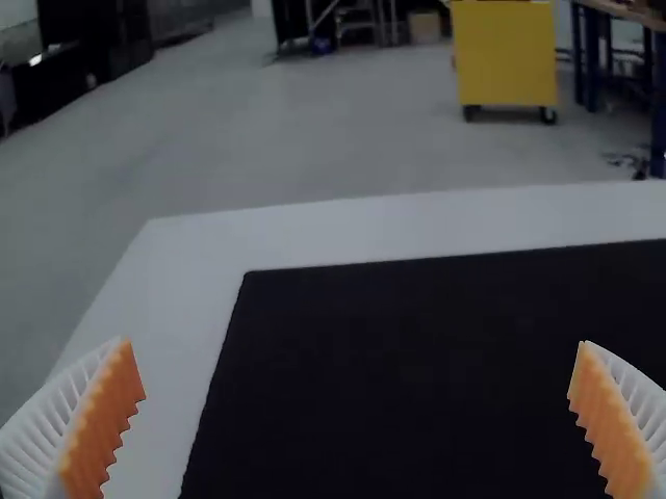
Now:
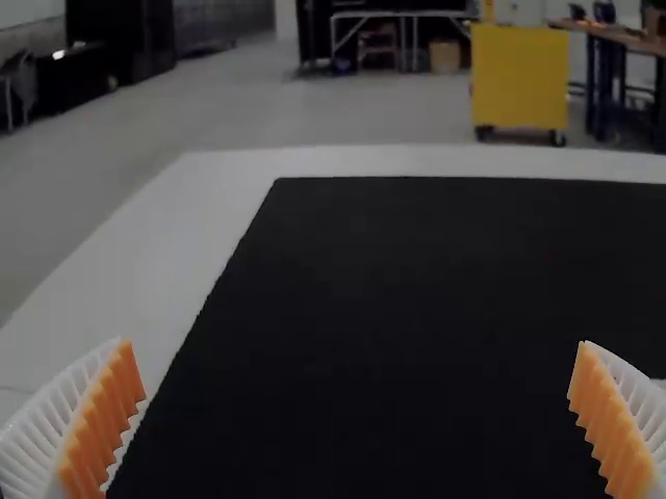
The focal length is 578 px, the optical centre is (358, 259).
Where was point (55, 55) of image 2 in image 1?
[32, 61]
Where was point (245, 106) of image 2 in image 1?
[224, 97]
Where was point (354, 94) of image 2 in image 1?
[335, 75]
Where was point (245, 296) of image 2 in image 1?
[221, 472]
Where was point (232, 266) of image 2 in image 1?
[204, 423]
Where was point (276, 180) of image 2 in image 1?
[246, 273]
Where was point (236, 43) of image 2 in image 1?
[214, 24]
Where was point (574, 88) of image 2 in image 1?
[561, 55]
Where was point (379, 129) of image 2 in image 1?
[363, 113]
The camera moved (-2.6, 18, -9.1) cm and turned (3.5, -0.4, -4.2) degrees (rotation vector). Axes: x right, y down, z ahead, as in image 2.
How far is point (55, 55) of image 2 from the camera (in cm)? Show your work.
In image 1: (32, 61)
Lens distortion: too large to triangulate
Depth ≈ 605.2 cm
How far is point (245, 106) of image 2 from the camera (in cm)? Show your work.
In image 1: (224, 97)
Lens distortion: too large to triangulate
Depth ≈ 548.9 cm
